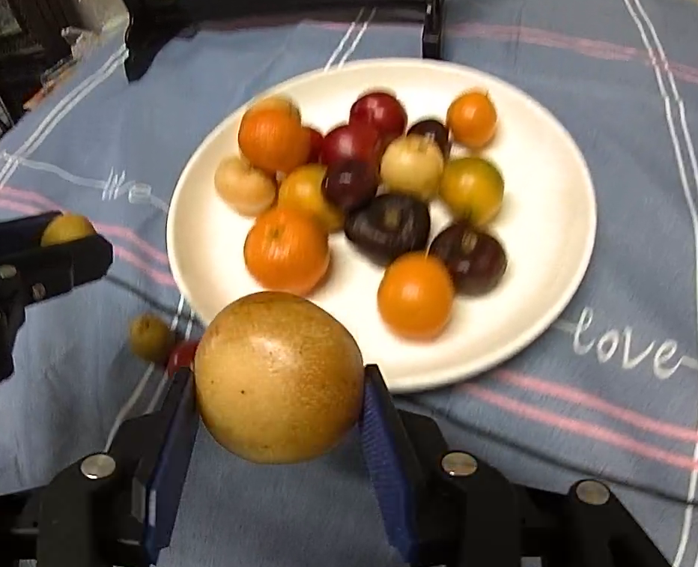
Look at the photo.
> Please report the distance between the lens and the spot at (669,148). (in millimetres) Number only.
269
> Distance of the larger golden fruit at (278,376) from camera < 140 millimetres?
yes
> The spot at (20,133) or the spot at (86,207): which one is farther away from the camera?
spot at (20,133)
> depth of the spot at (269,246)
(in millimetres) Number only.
231
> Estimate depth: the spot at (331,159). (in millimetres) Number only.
272
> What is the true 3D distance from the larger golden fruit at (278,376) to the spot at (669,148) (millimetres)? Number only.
327
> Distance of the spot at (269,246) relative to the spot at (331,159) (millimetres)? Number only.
76
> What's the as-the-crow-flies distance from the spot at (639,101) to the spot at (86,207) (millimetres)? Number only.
468
